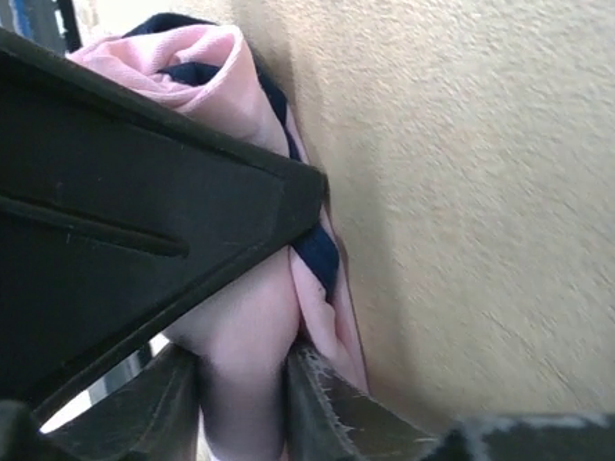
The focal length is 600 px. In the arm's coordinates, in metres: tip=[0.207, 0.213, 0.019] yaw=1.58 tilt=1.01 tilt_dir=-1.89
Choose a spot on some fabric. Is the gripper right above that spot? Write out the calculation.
Fabric: at (179, 60)
Where the gripper would land: (303, 317)
Error right in the picture ≈ -0.019 m
Error up in the picture ≈ 0.066 m
Picture right, in the arm's axes = (cos(yaw), sin(yaw)) = (cos(1.58), sin(1.58)) = (-0.009, 1.000)
Picture up, in the arm's axes = (-sin(yaw), cos(yaw)) = (-1.000, -0.009)
Move = error right × picture right + error up × picture up = -0.019 × (-0.009, 1.000) + 0.066 × (-1.000, -0.009) = (-0.066, -0.020) m
New position = tip + move = (0.207, 0.213) + (-0.066, -0.020) = (0.141, 0.193) m
Length of the move = √((-0.066)² + (-0.020)²) = 0.069 m
Lined up (within 0.02 m)? 0.069 ≥ 0.02, so no
